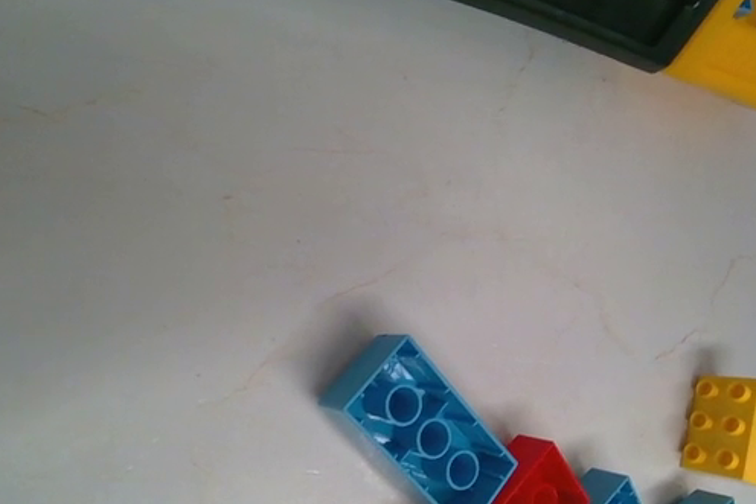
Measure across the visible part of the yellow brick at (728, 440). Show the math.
Actual size ~ 4.6 cm
Edges: (722, 475), (740, 378)
Apparent size = sqrt((740 - 722)**2 + (475 - 378)**2) = 99 px
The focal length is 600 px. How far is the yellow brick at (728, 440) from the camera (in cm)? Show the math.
Depth = focal length * actual size / apparent size = 600 * 4.6 / 99 = 27.9 cm
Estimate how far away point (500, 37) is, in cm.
23.7
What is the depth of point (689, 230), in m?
0.300
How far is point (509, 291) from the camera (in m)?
0.237
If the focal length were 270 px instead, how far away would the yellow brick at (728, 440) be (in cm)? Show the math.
Depth = focal length * actual size / apparent size = 270 * 4.6 / 99 = 12.5 cm
